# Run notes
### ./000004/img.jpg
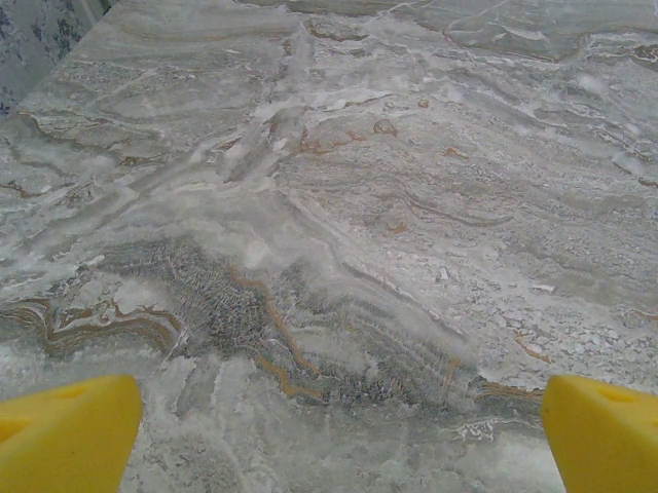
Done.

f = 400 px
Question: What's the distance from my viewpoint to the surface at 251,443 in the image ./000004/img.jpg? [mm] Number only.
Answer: 135

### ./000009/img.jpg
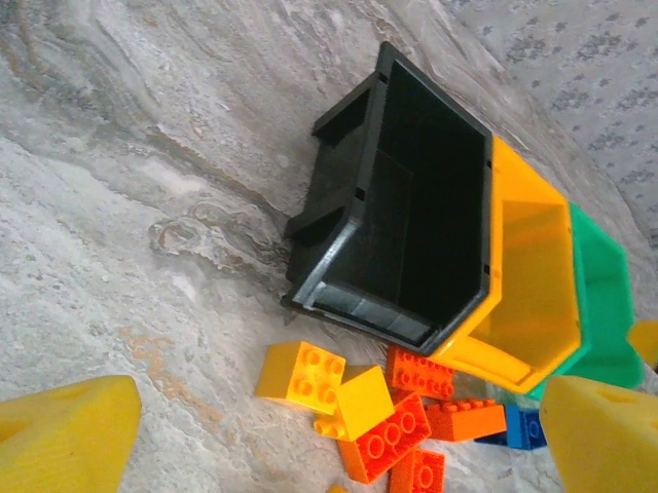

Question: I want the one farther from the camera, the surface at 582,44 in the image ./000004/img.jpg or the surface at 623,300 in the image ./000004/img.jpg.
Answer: surface at 582,44 in the image ./000004/img.jpg

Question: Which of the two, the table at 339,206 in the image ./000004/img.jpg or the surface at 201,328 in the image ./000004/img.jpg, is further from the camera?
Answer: table at 339,206 in the image ./000004/img.jpg

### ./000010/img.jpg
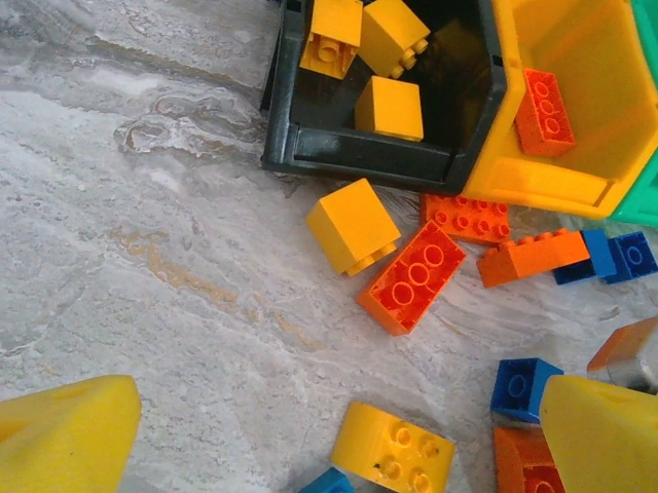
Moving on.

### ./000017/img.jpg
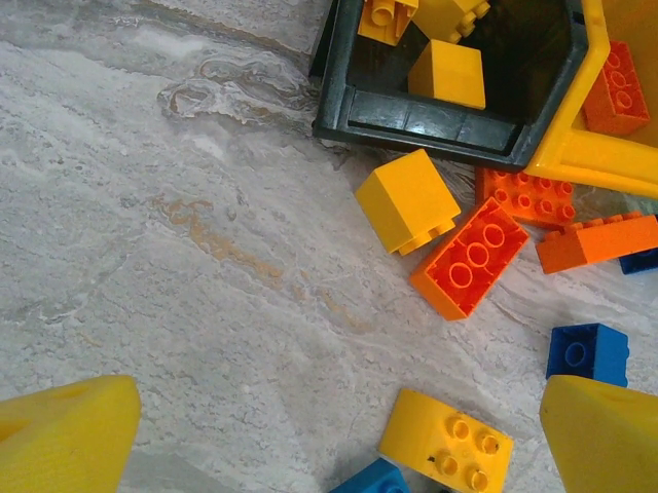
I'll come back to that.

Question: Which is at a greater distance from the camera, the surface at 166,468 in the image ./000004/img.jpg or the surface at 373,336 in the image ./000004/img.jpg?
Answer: surface at 373,336 in the image ./000004/img.jpg

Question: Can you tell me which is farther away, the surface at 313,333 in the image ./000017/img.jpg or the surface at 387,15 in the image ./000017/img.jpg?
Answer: surface at 387,15 in the image ./000017/img.jpg

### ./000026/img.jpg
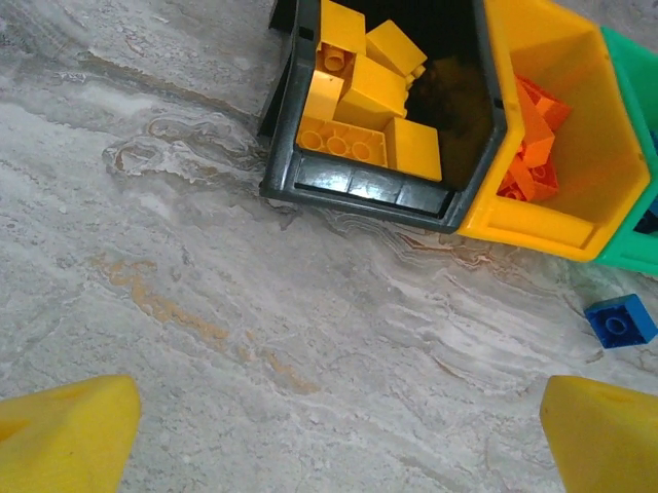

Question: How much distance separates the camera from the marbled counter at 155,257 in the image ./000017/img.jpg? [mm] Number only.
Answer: 186

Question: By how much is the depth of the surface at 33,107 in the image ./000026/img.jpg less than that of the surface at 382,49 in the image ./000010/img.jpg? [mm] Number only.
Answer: 71

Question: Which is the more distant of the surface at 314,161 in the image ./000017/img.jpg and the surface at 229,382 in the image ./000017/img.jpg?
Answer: surface at 314,161 in the image ./000017/img.jpg

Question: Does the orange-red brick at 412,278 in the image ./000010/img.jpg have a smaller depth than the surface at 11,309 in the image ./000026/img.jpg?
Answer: No.

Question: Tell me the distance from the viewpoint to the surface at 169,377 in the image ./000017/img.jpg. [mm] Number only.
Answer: 175

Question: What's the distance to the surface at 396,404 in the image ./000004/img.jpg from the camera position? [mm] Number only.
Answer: 142

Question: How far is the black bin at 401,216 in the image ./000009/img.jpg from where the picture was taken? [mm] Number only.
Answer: 347

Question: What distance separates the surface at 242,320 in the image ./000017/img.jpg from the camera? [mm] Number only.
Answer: 190

